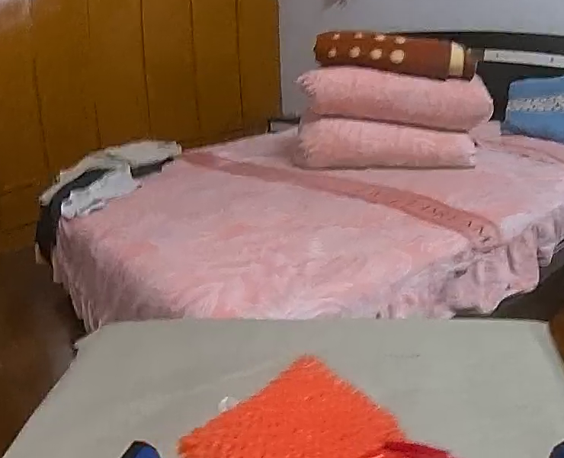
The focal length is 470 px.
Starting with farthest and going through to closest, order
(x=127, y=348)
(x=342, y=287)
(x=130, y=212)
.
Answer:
1. (x=130, y=212)
2. (x=342, y=287)
3. (x=127, y=348)

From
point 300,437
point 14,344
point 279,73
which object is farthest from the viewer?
point 279,73

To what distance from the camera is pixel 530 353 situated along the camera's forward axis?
45.6 cm

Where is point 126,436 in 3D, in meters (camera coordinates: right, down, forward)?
(-0.156, 0.189, 0.401)

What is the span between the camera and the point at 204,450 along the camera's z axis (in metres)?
0.253

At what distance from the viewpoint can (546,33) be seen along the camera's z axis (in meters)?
1.955

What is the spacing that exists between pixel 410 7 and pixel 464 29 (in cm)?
42.4

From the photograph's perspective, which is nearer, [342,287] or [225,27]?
[342,287]

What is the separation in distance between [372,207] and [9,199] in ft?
8.289

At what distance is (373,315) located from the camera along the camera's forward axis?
794 mm

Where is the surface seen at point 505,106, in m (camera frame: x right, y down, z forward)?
(1.113, -0.679, 2.178)

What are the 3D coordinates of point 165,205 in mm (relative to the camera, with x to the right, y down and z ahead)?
(-336, -76, 1332)

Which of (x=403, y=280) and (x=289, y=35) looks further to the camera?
(x=289, y=35)

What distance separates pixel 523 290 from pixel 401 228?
386 mm

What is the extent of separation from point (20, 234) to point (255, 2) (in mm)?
2405

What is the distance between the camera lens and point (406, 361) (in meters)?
0.471

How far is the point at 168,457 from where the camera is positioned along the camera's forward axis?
1.218 ft

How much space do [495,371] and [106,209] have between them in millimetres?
1237

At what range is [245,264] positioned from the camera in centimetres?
86.6

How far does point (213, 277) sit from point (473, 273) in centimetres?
57.4

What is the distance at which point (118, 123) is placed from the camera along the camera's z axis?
3.066 metres

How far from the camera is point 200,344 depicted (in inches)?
21.51

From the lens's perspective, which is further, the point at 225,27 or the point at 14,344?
the point at 225,27
